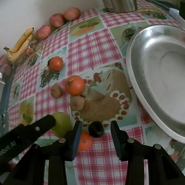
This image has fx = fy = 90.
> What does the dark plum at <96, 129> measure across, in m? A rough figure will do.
Around 0.02 metres
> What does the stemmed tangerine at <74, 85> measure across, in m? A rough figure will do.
Around 0.04 metres
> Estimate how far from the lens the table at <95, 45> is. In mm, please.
Around 193 millimetres
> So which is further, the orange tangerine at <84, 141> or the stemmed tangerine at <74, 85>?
The stemmed tangerine
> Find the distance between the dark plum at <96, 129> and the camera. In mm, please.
Around 128 millimetres
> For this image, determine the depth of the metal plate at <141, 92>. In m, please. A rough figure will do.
Around 0.11 metres
